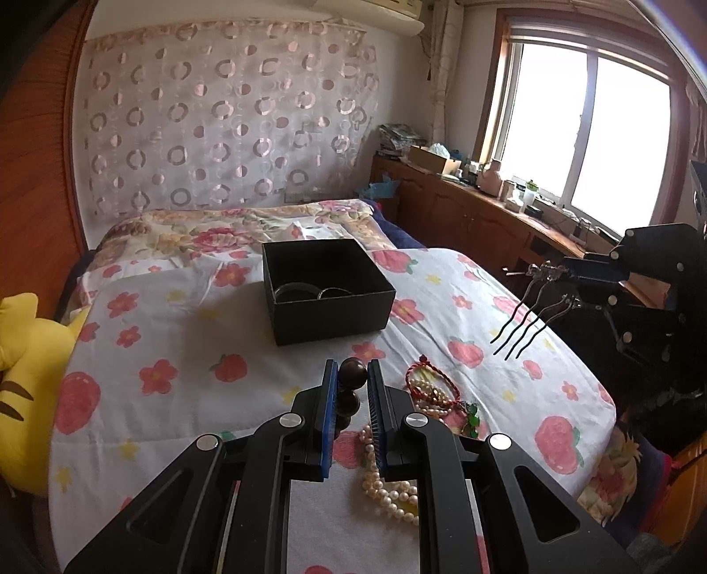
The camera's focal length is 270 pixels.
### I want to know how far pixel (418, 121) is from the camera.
200 cm or so.

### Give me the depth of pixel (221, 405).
It's about 21 cm away.

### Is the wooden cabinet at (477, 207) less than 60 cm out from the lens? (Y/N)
N

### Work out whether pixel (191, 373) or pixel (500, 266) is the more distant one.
It would be pixel (500, 266).

